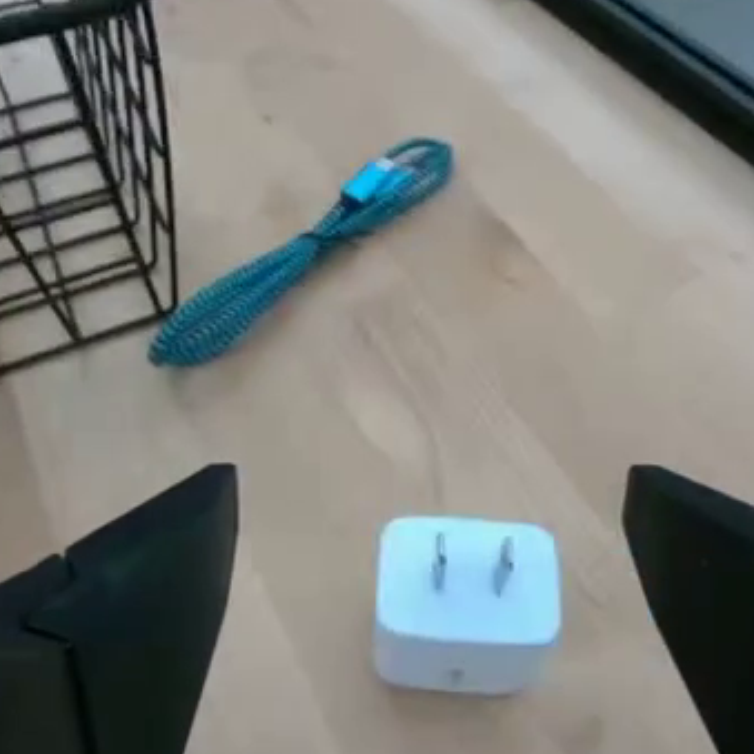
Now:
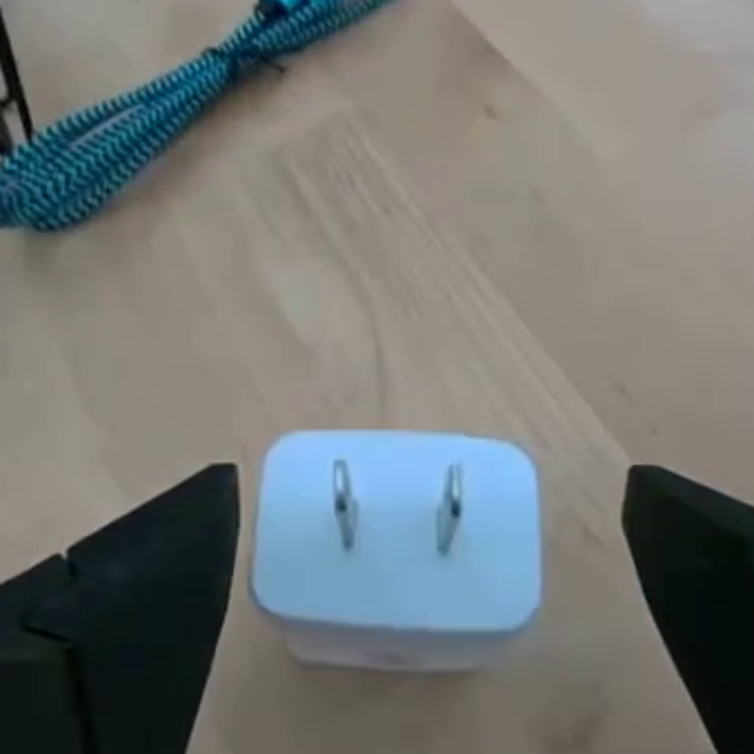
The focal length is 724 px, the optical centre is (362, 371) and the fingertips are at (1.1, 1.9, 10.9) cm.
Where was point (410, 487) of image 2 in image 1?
[478, 551]
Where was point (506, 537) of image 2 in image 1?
[538, 583]
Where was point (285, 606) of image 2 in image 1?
[399, 626]
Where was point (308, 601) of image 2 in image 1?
[412, 623]
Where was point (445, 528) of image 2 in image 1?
[501, 577]
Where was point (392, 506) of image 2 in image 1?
[467, 563]
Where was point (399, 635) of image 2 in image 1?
[468, 647]
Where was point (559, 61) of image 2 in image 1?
[560, 243]
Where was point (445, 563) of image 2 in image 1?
[499, 601]
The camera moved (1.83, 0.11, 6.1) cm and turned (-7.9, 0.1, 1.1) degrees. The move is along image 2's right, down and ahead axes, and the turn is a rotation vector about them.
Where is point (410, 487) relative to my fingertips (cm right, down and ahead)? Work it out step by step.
In image 1: (478, 551)
Lens distortion: small
With the camera's turn undone = (478, 551) rotated by (7.9, -0.1, -1.1) degrees = (476, 446)
Shift in x = 476 - 410 = 66 px
Pixels from centre = 476 - 362 = 114 px
Depth = (focal length * move right - pixels from centre * move ahead) / shift = (724 * 1.83 - 114 * 6.1) / 66 = (1324.92 - 695.4) / 66 = 629.52 / 66 = 9.5 cm
Right of the camera = (x - centre x) * depth / focal length = (410 - 362) * 9.5 / 724 = 0.6 cm
Down from the camera = (y - centre y) * depth / focal length = (487 - 371) * 9.5 / 724 = 1.5 cm
Offset = (right, down, depth) - fingertips = (0.6, 1.5, 9.5) - (1.1, 1.9, 10.9) = (-0.5, -0.4, -1.4) cm
Would closing now pinch that exact spot? yes
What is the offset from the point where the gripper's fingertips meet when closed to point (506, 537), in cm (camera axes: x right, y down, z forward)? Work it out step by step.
In image 1: (538, 583)
Lens distortion: small
With the camera's turn undone = (538, 583) rotated by (7.9, -0.1, -1.1) degrees = (534, 475)
Shift in y = 475 - 537 = -62 px
Pixels from centre = 475 - 371 = 104 px
Depth = (focal length * move down - pixels from centre * move ahead) / shift = (724 * 0.11 - 104 * 6.1) / (-62) = (79.64 - 634.4) / (-62) = -554.76 / (-62) = 8.9 cm
Right of the camera = (x - centre x) * depth / focal length = (506 - 362) * 8.9 / 724 = 1.8 cm
Down from the camera = (y - centre y) * depth / focal length = (537 - 371) * 8.9 / 724 = 2.0 cm
Offset = (right, down, depth) - fingertips = (1.8, 2.0, 8.9) - (1.1, 1.9, 10.9) = (0.7, 0.1, -2.0) cm
Would closing now pinch that exact spot? yes
